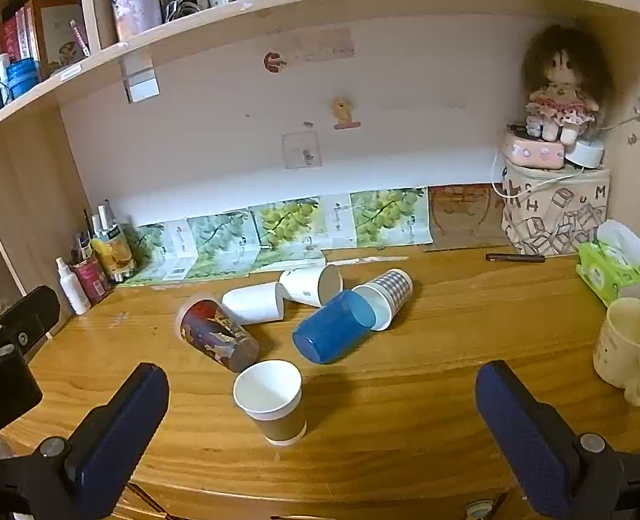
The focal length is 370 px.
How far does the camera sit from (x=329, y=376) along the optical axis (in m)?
0.47

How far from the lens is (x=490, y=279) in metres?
0.58

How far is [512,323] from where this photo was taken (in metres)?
0.48

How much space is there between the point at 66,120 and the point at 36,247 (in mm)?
312

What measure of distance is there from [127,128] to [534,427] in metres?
0.84

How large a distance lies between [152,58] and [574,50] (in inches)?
27.88

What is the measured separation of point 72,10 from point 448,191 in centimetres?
87.3

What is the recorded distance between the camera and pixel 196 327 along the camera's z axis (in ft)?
1.62

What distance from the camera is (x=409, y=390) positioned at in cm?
42.2

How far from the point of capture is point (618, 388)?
13.00 inches

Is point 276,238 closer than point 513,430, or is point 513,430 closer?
point 513,430

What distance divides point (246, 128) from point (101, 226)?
1.306 ft

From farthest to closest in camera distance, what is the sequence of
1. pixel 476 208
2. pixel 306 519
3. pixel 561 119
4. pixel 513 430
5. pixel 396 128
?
pixel 476 208 → pixel 396 128 → pixel 561 119 → pixel 306 519 → pixel 513 430

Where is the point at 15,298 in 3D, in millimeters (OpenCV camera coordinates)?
(-643, 83, 583)

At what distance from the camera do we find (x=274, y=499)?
324mm

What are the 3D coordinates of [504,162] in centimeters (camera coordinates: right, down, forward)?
(36.7, -19.4, 65.5)

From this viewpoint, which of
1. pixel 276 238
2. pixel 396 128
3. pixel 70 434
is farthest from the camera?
pixel 276 238

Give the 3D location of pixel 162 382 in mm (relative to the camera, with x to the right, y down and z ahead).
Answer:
(-50, 39, 105)

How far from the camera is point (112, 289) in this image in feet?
2.51

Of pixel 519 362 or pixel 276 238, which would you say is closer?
pixel 519 362

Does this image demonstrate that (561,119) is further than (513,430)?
Yes

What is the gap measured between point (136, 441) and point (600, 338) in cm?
48.1

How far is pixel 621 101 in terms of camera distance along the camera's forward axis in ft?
1.42
